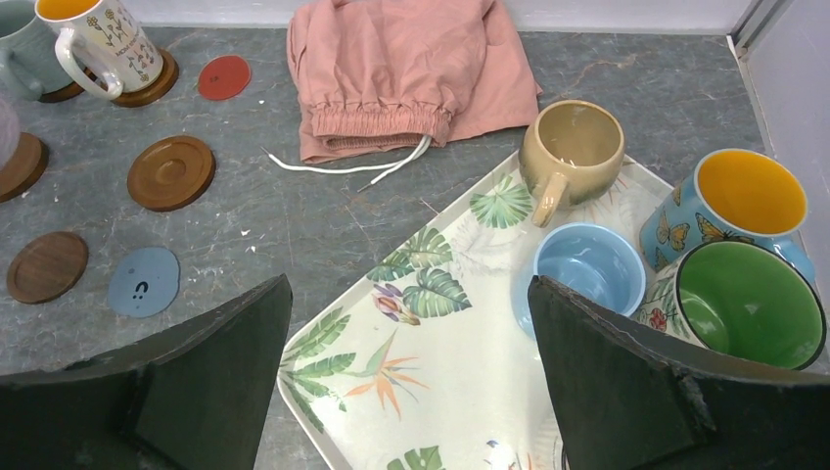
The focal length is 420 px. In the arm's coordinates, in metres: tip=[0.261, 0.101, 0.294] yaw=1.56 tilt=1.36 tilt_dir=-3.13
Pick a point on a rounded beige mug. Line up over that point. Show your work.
Rounded beige mug: pixel (573, 147)
Going straight down, the gripper lands at: (436, 388)
Error right in the image ≈ 0.154 m
Error up in the image ≈ 0.241 m
Image right, in the arm's axes = (cos(yaw), sin(yaw)) = (cos(1.56), sin(1.56)) = (0.011, 1.000)
Image up, in the arm's axes = (-sin(yaw), cos(yaw)) = (-1.000, 0.011)
Move = error right * image right + error up * image up = 0.154 * (0.011, 1.000) + 0.241 * (-1.000, 0.011) = (-0.239, 0.157) m
New position = tip + move = (0.261, 0.101) + (-0.239, 0.157) = (0.022, 0.258) m
Distance to move = sqrt((-0.239)^2 + 0.157^2) = 0.286 m
Lined up before moving (within 0.02 m)? 0.286 >= 0.02, so no
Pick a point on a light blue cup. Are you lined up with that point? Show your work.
Light blue cup: pixel (587, 269)
Going straight down, the gripper lands at: (436, 388)
Error right in the image ≈ 0.155 m
Error up in the image ≈ 0.111 m
Image right, in the arm's axes = (cos(yaw), sin(yaw)) = (cos(1.56), sin(1.56)) = (0.011, 1.000)
Image up, in the arm's axes = (-sin(yaw), cos(yaw)) = (-1.000, 0.011)
Move = error right * image right + error up * image up = 0.155 * (0.011, 1.000) + 0.111 * (-1.000, 0.011) = (-0.109, 0.156) m
New position = tip + move = (0.261, 0.101) + (-0.109, 0.156) = (0.152, 0.257) m
Distance to move = sqrt((-0.109)^2 + 0.156^2) = 0.190 m
Lined up (within 0.02 m)? 0.190 >= 0.02, so no
